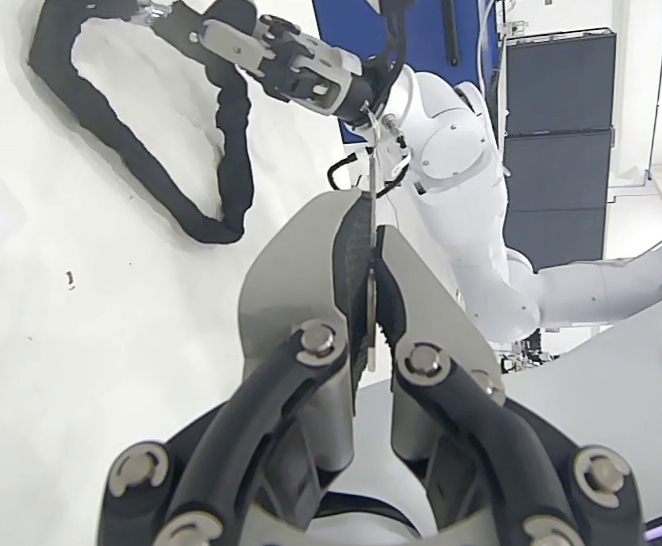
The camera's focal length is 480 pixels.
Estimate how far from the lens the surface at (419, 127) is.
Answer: 432 mm
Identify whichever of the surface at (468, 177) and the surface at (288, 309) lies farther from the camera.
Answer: The surface at (468, 177)
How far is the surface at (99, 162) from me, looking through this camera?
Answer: 333 mm
